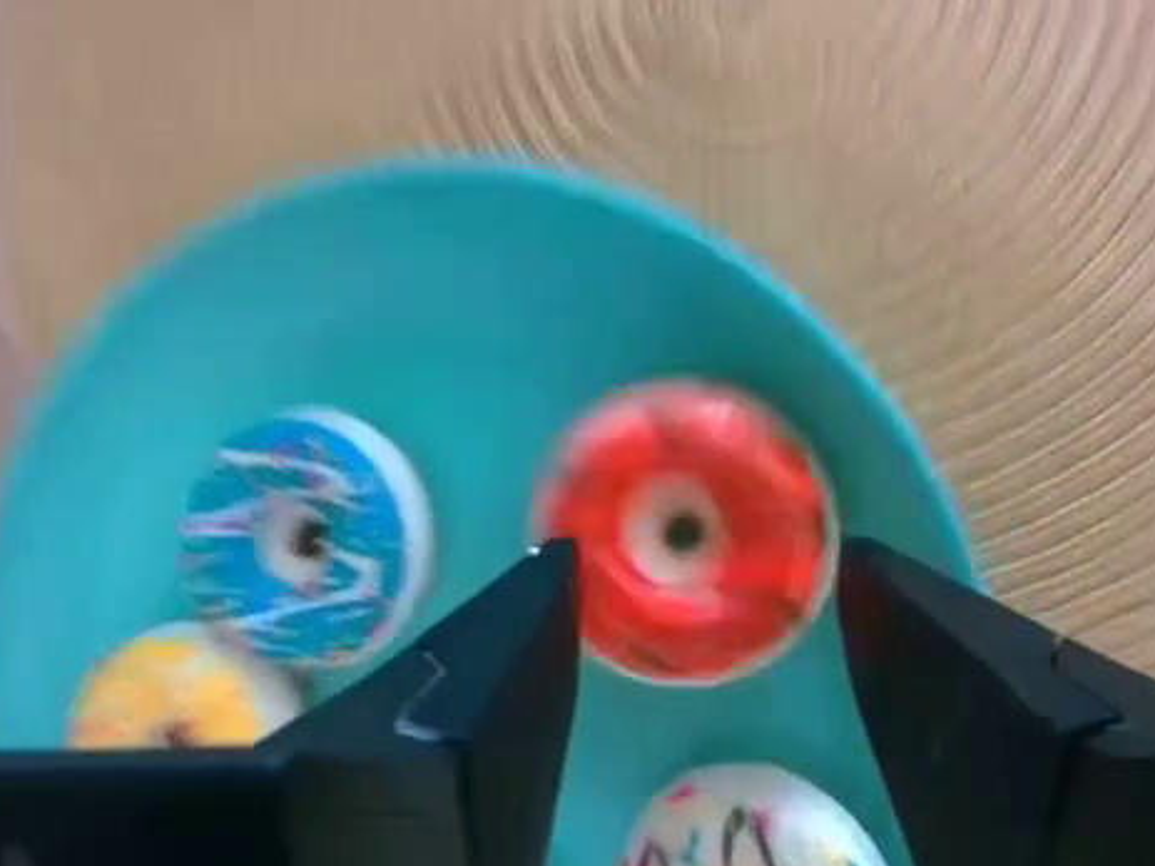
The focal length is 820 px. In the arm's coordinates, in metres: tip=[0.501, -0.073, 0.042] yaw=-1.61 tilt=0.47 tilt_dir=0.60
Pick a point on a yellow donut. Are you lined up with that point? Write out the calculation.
Yellow donut: pixel (180, 693)
Going straight down, the gripper lands at: (756, 566)
Error right in the picture: about -0.113 m
Error up in the picture: about -0.029 m
Picture right, in the arm's axes = (cos(yaw), sin(yaw)) = (cos(-1.61), sin(-1.61)) = (-0.039, -0.999)
Picture up, in the arm's axes = (-sin(yaw), cos(yaw)) = (0.999, -0.039)
Move = error right * picture right + error up * picture up = -0.113 * (-0.039, -0.999) + (-0.029) * (0.999, -0.039) = (-0.025, 0.114) m
New position = tip + move = (0.501, -0.073) + (-0.025, 0.114) = (0.476, 0.041) m
Length of the move = sqrt((-0.025)^2 + 0.114^2) = 0.117 m
Lined up (within 0.02 m)? 0.117 >= 0.02, so no
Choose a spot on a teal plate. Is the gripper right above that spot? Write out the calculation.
Teal plate: pixel (444, 297)
Going straight down, the gripper lands at: (756, 566)
Error right in the picture: about -0.060 m
Error up in the picture: about 0.048 m
Picture right, in the arm's axes = (cos(yaw), sin(yaw)) = (cos(-1.61), sin(-1.61)) = (-0.039, -0.999)
Picture up, in the arm's axes = (-sin(yaw), cos(yaw)) = (0.999, -0.039)
Move = error right * picture right + error up * picture up = -0.060 * (-0.039, -0.999) + 0.048 * (0.999, -0.039) = (0.050, 0.058) m
New position = tip + move = (0.501, -0.073) + (0.050, 0.058) = (0.551, -0.015) m
Length of the move = sqrt(0.050^2 + 0.058^2) = 0.077 m
Lined up (within 0.02 m)? 0.077 >= 0.02, so no
